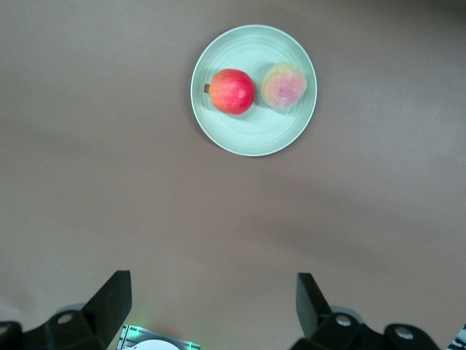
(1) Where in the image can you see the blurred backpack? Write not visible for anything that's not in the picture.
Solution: not visible
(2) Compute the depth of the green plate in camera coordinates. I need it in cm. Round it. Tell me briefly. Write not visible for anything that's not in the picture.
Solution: 54 cm, roughly.
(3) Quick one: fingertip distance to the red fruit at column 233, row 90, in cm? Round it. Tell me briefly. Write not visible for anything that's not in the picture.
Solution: About 34 cm straight-line.
